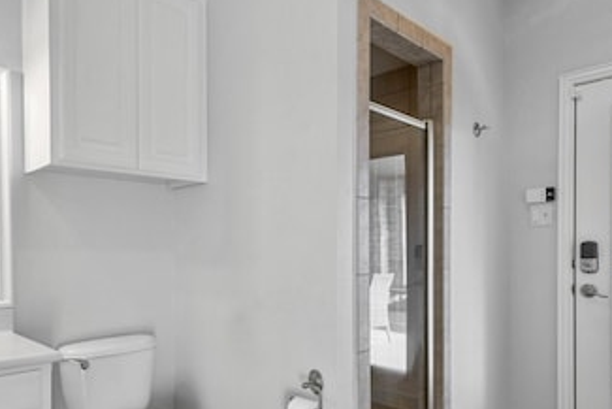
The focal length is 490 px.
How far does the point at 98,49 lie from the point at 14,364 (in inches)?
51.5

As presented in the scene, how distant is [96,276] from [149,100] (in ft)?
2.85

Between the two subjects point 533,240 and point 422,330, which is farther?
point 533,240

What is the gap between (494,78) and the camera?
10.2 ft

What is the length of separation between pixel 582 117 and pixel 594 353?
1.26 meters

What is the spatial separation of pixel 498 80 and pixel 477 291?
49.1 inches

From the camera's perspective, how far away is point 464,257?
2.67 meters

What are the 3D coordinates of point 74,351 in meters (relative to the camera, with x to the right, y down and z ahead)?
(-1.01, 0.64, 1.94)

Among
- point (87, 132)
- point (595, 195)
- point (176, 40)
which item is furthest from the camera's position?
point (595, 195)

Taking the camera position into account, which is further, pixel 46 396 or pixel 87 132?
pixel 87 132

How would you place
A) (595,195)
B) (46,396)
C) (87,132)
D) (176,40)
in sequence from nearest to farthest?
(46,396) < (87,132) < (176,40) < (595,195)

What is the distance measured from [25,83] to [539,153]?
2.74m

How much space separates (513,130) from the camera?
10.4 feet

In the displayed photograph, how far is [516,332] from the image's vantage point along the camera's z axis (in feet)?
10.0

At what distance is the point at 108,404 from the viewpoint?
1.99m

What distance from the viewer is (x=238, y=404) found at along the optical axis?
7.16ft

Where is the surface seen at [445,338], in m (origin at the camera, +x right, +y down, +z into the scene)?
(0.66, 0.67, 2.46)

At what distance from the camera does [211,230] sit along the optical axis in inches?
93.8

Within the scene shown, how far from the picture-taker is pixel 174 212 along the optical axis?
2.58 m

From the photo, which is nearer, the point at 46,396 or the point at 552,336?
the point at 46,396

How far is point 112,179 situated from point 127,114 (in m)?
0.39

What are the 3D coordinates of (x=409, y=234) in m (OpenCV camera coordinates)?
(0.48, 0.16, 2.49)

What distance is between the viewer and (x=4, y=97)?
1.99 meters
